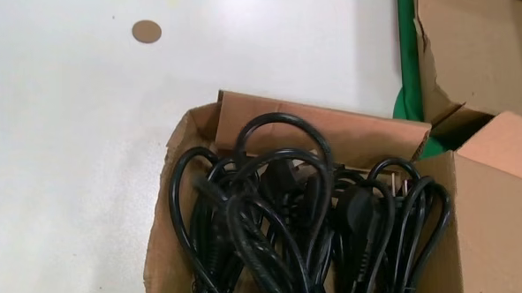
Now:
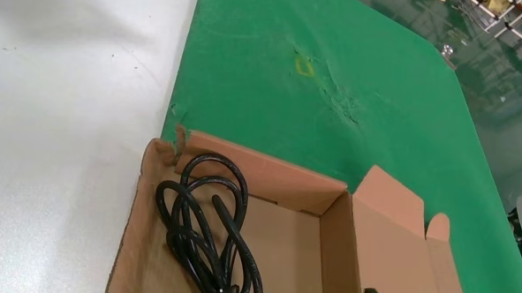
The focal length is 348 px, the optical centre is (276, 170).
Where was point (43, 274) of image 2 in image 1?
[354, 26]
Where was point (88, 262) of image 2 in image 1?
[376, 22]
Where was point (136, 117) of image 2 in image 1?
out of view
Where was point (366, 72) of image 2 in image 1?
out of view
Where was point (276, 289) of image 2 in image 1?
[505, 50]
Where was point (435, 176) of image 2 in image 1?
out of view
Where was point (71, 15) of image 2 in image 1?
out of view
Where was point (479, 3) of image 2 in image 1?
out of view
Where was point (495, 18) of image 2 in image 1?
out of view
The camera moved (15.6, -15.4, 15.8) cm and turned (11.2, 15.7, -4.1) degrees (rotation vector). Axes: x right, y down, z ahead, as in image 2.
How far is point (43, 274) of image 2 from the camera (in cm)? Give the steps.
In image 1: (354, 26)
Lens distortion: small
Corrected for the turn = (354, 26) rotated by (-11.2, -15.7, 4.1) degrees = (262, 105)
Disparity in x = 262 - 43 = 219 px
Pixels from centre = 262 - 276 = -14 px
Depth = (focal length × move right - pixels from centre × move ahead) / disparity = (348 × 15.6 - (-14) × 15.8) / 219 = (5428.8 - (-221.2)) / 219 = 5650 / 219 = 25.8 cm
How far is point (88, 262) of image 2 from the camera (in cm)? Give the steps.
In image 1: (376, 22)
Lens distortion: small
Corrected for the turn = (376, 22) rotated by (-11.2, -15.7, 4.1) degrees = (282, 105)
Disparity in x = 282 - 88 = 194 px
Pixels from centre = 282 - 276 = 6 px
Depth = (focal length × move right - pixels from centre × move ahead) / disparity = (348 × 15.6 - 6 × 15.8) / 194 = (5428.8 - 94.8) / 194 = 5334 / 194 = 27.5 cm
